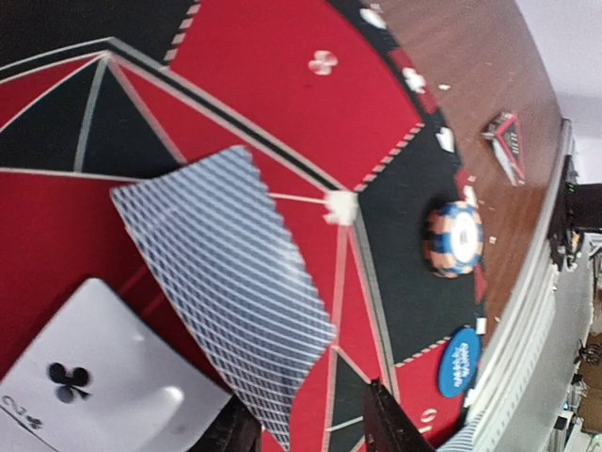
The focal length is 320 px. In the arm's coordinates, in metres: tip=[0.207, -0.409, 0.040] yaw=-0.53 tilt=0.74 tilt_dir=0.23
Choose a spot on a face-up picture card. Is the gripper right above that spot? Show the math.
Face-up picture card: at (97, 385)
Going straight down, the gripper lands at: (289, 381)
Offset right in the image ≈ -0.066 m
Offset up in the image ≈ 0.005 m
Image right, in the arm's axes = (cos(yaw), sin(yaw)) = (cos(-0.53), sin(-0.53)) = (0.863, -0.506)
Image up, in the arm's axes = (-sin(yaw), cos(yaw)) = (0.506, 0.863)
Move = offset right · image right + offset up · image up = -0.066 · (0.863, -0.506) + 0.005 · (0.506, 0.863) = (-0.054, 0.038) m
Target = tip + move = (0.207, -0.409) + (-0.054, 0.038) = (0.153, -0.371) m
Distance to move = √((-0.054)² + 0.038²) = 0.066 m
Lined up (within 0.02 m)? 0.066 ≥ 0.02, so no
